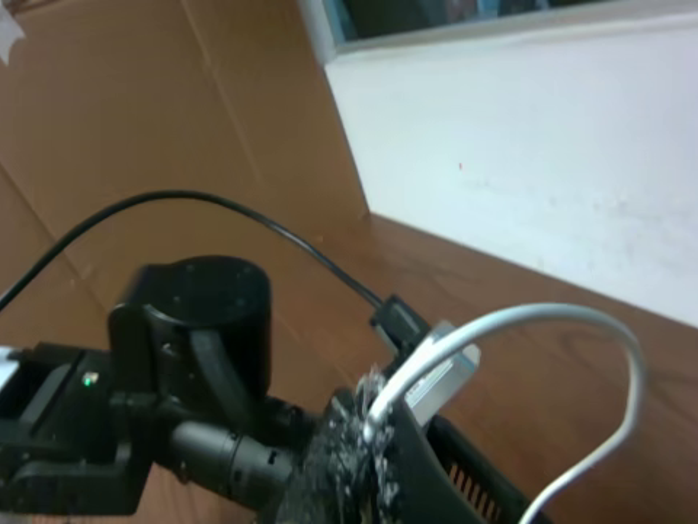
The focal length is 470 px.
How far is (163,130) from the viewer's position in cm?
85.1

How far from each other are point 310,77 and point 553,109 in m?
0.534

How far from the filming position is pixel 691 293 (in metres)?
0.557

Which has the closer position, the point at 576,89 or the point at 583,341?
the point at 576,89

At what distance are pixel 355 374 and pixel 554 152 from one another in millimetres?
418

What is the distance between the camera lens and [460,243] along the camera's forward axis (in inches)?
35.93

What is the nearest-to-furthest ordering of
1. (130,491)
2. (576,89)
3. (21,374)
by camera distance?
(130,491), (21,374), (576,89)

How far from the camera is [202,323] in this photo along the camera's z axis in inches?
7.85

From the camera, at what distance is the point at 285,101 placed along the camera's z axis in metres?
0.952

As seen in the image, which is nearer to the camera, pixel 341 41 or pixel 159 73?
pixel 159 73

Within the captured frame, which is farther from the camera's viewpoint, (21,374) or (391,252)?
(391,252)

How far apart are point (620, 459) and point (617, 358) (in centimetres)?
14.2

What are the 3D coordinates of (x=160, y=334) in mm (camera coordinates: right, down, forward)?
(-81, 31, 203)

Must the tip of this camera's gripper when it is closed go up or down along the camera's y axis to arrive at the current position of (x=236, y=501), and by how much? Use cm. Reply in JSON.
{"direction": "down", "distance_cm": 8.3}

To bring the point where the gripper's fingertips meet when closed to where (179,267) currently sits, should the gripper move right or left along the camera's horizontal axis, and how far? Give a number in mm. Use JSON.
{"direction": "left", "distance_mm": 84}

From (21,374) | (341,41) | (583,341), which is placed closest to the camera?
(21,374)

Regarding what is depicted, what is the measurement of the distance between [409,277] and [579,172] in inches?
14.08

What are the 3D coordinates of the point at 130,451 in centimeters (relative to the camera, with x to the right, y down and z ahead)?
(-10.6, 9.2, 22.8)

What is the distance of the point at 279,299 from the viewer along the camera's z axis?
0.950 metres

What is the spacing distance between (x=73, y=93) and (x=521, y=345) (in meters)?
0.795

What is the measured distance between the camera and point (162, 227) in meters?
0.900

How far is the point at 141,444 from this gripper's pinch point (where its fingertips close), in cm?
18.0

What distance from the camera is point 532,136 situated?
0.641 m

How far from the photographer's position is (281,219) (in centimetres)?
103.1

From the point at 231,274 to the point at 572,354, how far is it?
0.521 meters

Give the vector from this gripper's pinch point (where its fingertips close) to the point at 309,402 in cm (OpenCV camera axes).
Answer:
(-5.8, 16.8, 58.7)

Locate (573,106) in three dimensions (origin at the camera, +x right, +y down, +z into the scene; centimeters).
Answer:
(27.3, -18.8, 56.6)
